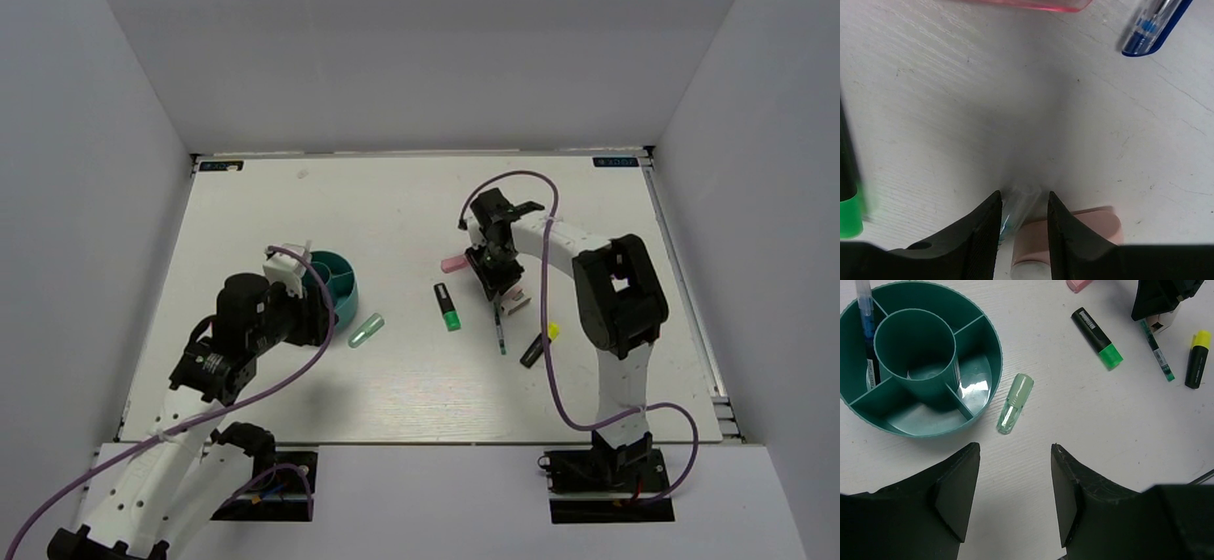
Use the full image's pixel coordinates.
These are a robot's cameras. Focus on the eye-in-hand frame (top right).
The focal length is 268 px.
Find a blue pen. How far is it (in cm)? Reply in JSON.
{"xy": [1154, 27], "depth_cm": 9.1}
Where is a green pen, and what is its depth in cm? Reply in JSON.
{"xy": [1017, 205], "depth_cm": 15.4}
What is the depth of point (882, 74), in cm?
10.8
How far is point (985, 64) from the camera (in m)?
0.105
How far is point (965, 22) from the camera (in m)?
0.095
